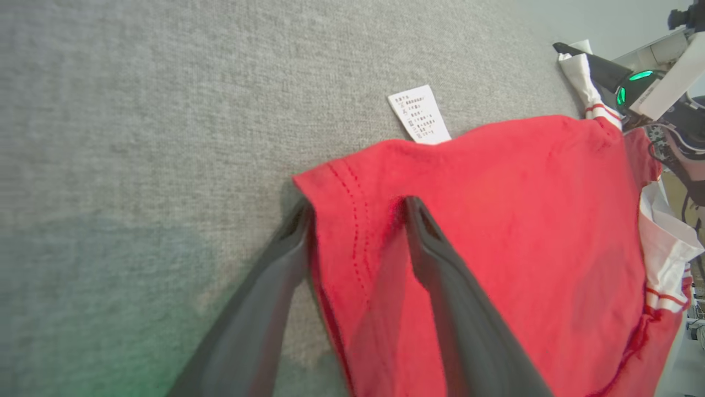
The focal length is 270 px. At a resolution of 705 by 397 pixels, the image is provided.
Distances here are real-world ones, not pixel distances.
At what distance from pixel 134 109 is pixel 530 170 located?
7.52 inches

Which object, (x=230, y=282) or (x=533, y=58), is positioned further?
(x=533, y=58)

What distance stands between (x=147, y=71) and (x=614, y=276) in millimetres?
303

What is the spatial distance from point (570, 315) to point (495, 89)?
0.144m

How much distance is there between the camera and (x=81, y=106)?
0.199ft

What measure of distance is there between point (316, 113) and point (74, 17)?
0.067 metres

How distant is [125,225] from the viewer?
0.062 m

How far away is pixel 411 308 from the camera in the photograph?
10.1 cm

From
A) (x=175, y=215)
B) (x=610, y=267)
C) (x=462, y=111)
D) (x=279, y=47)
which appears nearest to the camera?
(x=175, y=215)

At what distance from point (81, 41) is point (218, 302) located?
74 mm

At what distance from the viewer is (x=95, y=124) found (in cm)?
6.2

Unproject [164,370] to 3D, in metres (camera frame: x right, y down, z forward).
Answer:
(-0.044, 0.042, 0.061)

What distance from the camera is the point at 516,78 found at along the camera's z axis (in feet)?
0.597

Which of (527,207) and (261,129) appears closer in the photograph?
(261,129)

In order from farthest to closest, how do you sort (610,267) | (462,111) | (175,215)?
(610,267) > (462,111) > (175,215)

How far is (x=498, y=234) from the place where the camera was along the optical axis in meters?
0.134

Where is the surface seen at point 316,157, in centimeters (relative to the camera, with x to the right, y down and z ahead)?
(-1.2, -1.1, 9.0)

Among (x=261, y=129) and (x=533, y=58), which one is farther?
(x=533, y=58)

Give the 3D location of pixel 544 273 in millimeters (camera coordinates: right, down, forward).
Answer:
(109, 48, 149)

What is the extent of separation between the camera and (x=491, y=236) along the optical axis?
13.1cm

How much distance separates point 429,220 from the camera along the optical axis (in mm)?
92

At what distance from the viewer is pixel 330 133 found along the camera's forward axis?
94mm
